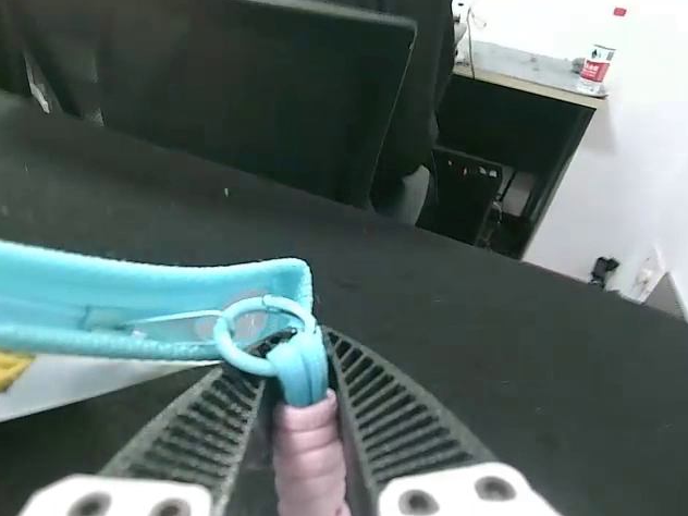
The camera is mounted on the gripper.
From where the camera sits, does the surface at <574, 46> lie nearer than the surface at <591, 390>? No
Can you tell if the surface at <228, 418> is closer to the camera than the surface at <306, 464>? Yes
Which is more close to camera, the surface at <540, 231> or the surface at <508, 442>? surface at <508, 442>
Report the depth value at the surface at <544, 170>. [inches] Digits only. 43.9
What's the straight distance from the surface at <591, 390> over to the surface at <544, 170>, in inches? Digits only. 35.1
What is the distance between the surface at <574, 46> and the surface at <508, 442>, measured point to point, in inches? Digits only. 40.7
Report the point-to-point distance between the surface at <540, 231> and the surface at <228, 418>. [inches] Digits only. 44.2
